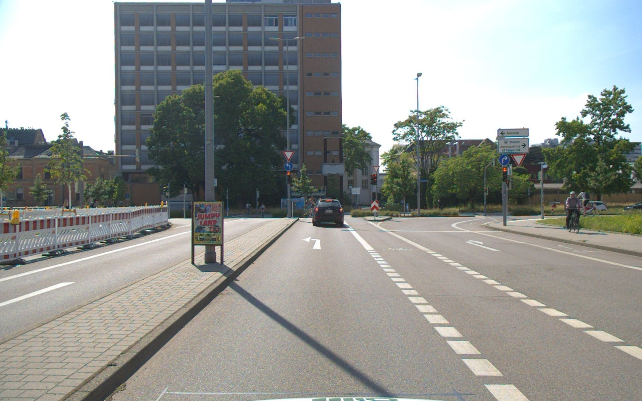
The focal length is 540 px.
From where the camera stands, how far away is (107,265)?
41.0 feet

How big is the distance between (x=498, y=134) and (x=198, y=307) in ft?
86.0

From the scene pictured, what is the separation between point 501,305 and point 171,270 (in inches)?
235

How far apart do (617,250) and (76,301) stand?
1561 cm

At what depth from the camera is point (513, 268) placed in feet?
40.8

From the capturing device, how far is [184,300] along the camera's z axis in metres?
7.34

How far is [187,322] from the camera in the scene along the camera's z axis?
256 inches

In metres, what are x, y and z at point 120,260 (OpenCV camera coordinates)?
(-5.20, 1.53, 13.66)

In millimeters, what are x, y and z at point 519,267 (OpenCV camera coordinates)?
(4444, 1541, 12422)

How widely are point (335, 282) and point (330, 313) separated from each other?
2564 mm

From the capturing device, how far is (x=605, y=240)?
748 inches

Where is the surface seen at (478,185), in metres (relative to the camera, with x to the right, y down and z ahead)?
(18.55, -1.32, 65.53)

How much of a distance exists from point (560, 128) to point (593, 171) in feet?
37.2

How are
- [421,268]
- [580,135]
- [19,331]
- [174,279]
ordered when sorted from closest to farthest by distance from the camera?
[19,331]
[174,279]
[421,268]
[580,135]

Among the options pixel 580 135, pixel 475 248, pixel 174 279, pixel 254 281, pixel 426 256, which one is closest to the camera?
pixel 174 279

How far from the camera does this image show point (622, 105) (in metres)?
68.2

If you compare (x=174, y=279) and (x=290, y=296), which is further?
(x=174, y=279)

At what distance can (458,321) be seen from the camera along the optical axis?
694 centimetres

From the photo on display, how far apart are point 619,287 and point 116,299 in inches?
336

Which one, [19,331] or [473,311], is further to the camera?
[473,311]

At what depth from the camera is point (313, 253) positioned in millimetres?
15086

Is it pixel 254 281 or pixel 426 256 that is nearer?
pixel 254 281

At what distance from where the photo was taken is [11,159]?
104 feet
